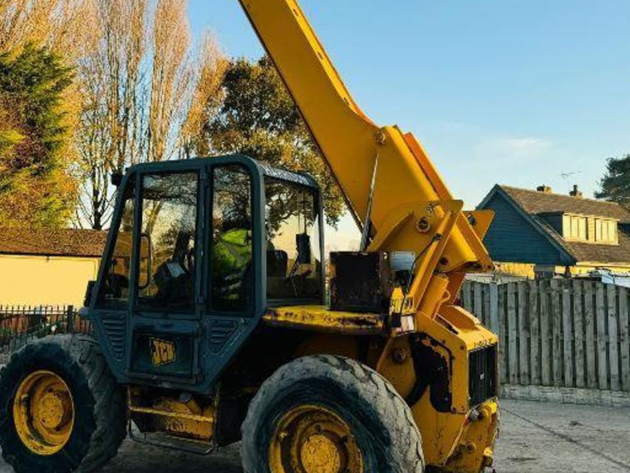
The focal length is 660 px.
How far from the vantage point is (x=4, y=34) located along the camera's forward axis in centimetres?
1971

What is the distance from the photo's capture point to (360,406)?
3956 mm

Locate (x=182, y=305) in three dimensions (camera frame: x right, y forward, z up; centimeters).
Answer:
(-99, 488, -51)

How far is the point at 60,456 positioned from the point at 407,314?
9.52 ft

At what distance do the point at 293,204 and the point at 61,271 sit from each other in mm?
17232

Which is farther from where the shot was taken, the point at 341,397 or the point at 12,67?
the point at 12,67

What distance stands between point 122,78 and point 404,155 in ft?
82.0

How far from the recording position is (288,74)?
5.22 meters

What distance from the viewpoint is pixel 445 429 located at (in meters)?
4.57

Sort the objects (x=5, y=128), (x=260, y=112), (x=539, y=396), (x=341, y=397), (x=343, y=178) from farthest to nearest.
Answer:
(x=260, y=112), (x=5, y=128), (x=539, y=396), (x=343, y=178), (x=341, y=397)

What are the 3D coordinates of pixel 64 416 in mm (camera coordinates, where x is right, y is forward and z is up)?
(-2025, 5275, -1456)

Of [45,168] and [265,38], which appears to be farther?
[45,168]

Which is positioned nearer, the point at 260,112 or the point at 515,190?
the point at 260,112

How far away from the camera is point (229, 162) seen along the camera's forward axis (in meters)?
4.88

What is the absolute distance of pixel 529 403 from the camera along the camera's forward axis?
10.4 meters

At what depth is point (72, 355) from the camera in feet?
16.8

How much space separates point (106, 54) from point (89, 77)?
1333mm

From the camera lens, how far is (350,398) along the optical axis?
13.1 ft

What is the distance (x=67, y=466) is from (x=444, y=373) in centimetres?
291

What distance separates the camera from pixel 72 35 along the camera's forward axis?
22.2m

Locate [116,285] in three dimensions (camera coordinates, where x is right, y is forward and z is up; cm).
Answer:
(-161, 526, -39)

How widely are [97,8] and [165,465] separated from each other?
83.5 feet

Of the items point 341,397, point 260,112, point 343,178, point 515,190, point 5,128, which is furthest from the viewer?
point 515,190
